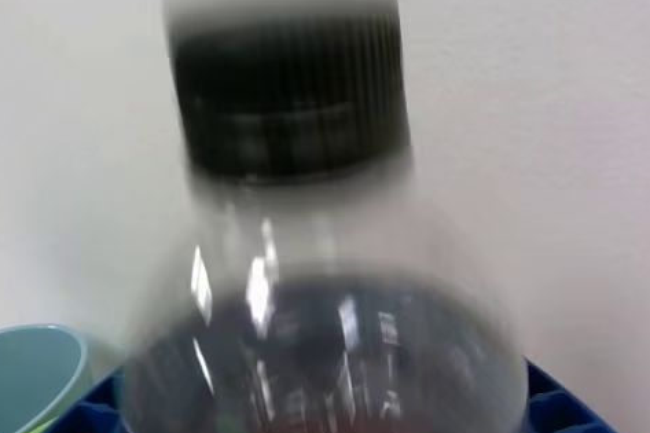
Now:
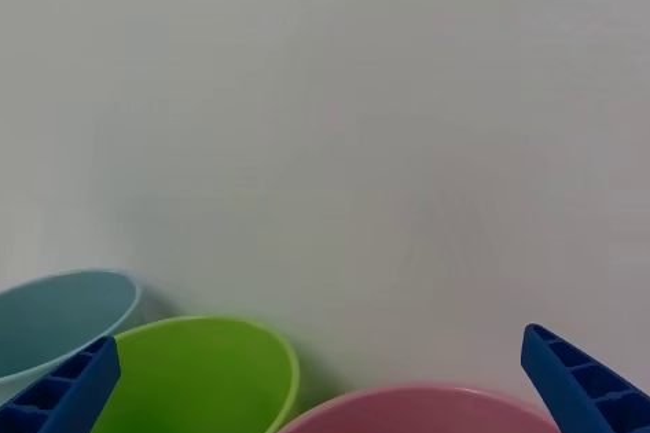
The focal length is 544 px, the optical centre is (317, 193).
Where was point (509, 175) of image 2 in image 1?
[530, 225]
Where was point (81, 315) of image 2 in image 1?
[21, 379]
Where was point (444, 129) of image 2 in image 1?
[443, 168]
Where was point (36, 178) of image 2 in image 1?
out of view
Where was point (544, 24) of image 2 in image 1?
[577, 31]
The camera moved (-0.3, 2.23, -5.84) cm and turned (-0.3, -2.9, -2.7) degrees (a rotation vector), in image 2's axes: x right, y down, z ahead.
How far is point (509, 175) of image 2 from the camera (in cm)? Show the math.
Match in image 1: (530, 225)
Lens distortion: small
Without the rotation = (530, 225) rotated by (0.3, 2.9, 2.7) degrees = (561, 234)
Shift in y = 234 - 175 = 59 px
Pixels from centre = 234 - 193 = 41 px
Depth = (focal length * move down - pixels from centre * move ahead) / shift = (544 * 2.23 - 41 * (-5.84)) / 59 = (1213.12 - (-239.44)) / 59 = 1452.56 / 59 = 24.6 cm
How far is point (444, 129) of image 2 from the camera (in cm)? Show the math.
Match in image 1: (443, 168)
Lens distortion: small
Without the rotation = (443, 168) rotated by (0.3, 2.9, 2.7) degrees = (474, 171)
Shift in y = 171 - 129 = 42 px
Pixels from centre = 171 - 193 = -22 px
Depth = (focal length * move down - pixels from centre * move ahead) / shift = (544 * 2.23 - (-22) * (-5.84)) / 42 = (1213.12 - 128.48) / 42 = 1084.64 / 42 = 25.8 cm
